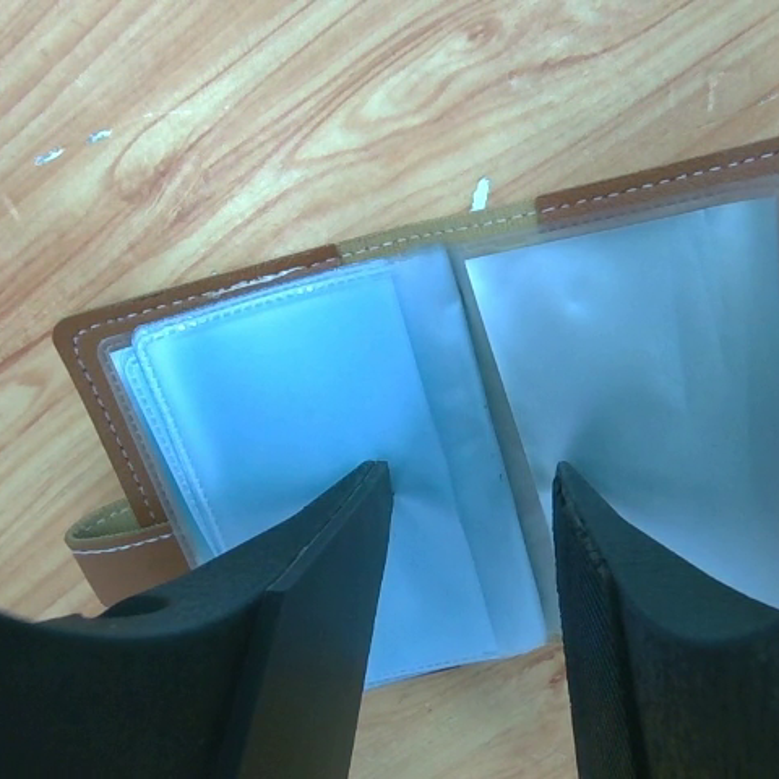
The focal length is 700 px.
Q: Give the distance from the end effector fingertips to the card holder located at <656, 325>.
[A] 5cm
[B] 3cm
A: A
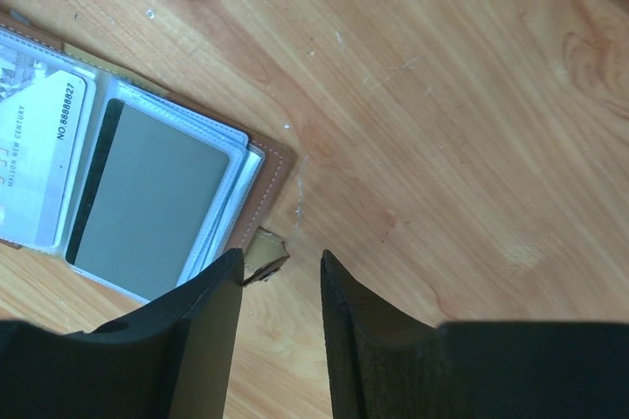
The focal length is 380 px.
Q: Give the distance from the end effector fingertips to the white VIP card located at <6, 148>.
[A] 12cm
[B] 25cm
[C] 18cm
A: A
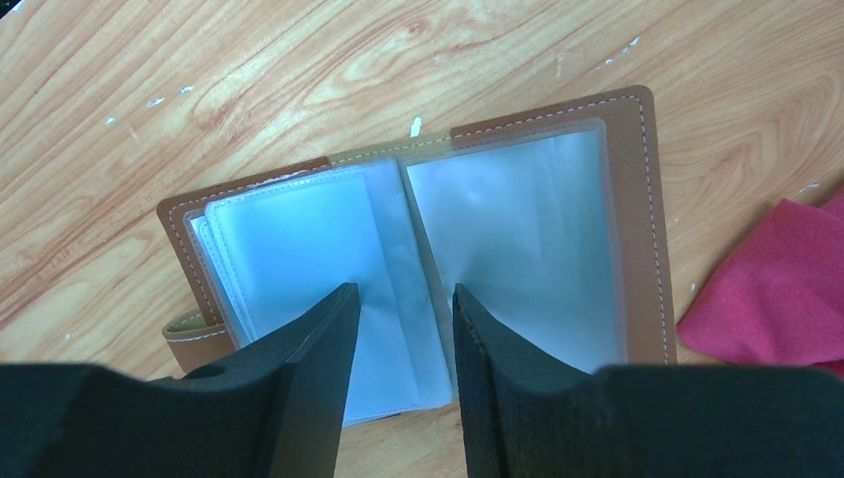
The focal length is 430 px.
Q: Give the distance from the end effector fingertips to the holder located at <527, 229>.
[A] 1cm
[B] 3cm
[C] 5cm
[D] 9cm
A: C
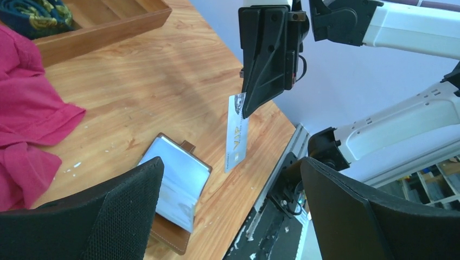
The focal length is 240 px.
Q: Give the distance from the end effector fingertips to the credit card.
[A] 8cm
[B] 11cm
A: B
